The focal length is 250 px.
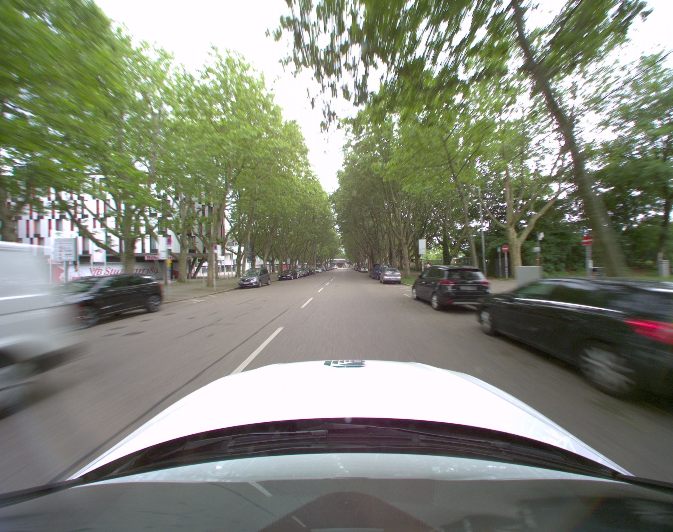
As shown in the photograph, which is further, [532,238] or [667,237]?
[532,238]

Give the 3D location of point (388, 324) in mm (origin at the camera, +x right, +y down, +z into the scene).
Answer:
(1241, 1546, 6578)

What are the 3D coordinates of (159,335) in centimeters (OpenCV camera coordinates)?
(-438, 168, 607)

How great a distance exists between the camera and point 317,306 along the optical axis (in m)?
9.73

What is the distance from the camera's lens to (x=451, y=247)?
3935 cm

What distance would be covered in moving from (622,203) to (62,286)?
33.7 m

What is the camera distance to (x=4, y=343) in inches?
107

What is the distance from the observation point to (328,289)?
17.1 metres

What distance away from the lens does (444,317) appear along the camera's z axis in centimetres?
767

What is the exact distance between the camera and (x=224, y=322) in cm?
720

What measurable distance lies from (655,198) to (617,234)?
436cm

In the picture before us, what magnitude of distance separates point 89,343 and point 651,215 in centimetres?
3614

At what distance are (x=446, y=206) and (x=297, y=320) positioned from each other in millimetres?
28463

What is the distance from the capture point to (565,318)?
375 centimetres

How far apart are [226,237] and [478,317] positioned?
35731 millimetres

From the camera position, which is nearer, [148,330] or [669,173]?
[148,330]

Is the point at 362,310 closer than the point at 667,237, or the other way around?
the point at 362,310

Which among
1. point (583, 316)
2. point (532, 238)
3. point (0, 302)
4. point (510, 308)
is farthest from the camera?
point (532, 238)

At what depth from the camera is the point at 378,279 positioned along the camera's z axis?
29766mm

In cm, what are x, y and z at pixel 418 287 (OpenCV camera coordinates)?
(347, 104, 1134)

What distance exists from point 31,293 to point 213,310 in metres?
7.01

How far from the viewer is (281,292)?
54.3ft

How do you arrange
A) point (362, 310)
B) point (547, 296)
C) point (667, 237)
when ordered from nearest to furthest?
point (547, 296) → point (362, 310) → point (667, 237)
